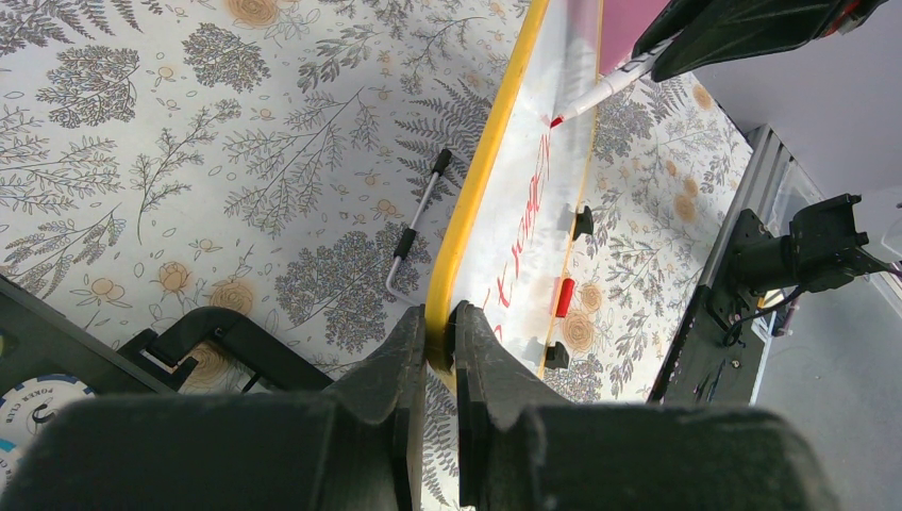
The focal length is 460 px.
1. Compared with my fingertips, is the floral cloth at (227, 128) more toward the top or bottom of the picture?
top
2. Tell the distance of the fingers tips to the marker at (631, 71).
168 millimetres
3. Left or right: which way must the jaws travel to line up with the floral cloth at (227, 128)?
left
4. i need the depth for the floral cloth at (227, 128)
345 millimetres
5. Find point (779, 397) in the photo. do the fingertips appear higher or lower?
higher
